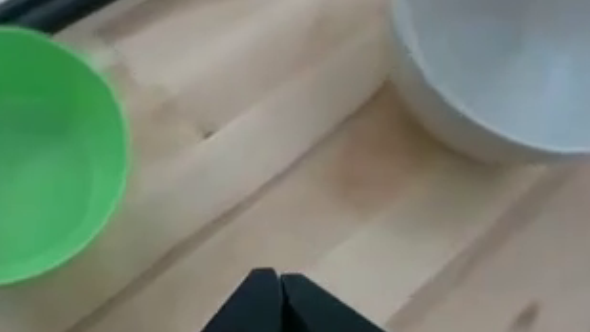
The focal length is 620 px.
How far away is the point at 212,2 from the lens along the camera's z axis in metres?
0.365

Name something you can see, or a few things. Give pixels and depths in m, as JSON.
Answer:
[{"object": "white-grey bowl", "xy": [539, 25], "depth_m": 0.406}]

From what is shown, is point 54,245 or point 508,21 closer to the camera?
point 54,245

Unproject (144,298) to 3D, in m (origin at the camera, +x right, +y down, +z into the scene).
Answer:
(-0.074, 0.065, 0.293)

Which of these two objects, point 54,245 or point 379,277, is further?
point 379,277

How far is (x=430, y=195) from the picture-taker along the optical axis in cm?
35.9

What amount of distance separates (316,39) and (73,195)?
0.170 metres

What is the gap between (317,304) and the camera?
0.091 m

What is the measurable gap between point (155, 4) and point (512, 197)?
23.5 cm

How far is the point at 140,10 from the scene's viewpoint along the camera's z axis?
0.351 m

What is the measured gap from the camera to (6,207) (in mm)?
288

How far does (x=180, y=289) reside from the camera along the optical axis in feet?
0.980

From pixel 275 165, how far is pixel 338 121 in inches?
1.90

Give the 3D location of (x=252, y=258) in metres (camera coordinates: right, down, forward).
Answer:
(-0.022, 0.048, 0.315)

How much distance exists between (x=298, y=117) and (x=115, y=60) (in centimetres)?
10.7

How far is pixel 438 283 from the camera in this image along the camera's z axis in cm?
34.1

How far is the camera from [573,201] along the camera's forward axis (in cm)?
38.1

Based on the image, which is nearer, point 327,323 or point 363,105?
point 327,323
